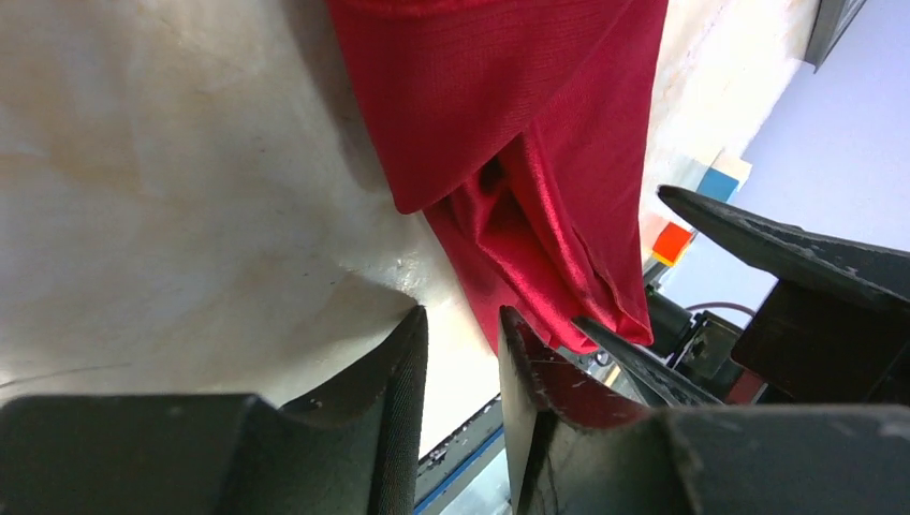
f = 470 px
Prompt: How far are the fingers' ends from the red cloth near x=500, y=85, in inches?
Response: 3.5

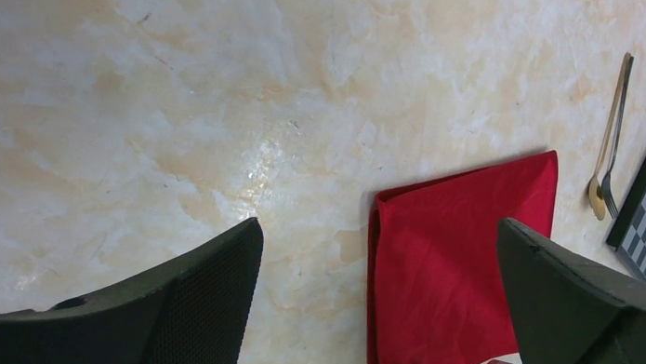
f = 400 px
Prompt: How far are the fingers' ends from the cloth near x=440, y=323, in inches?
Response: 10.6

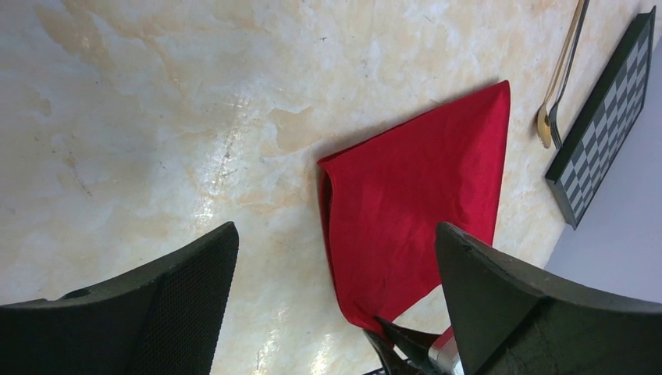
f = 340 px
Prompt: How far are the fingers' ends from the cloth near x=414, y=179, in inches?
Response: 6.9

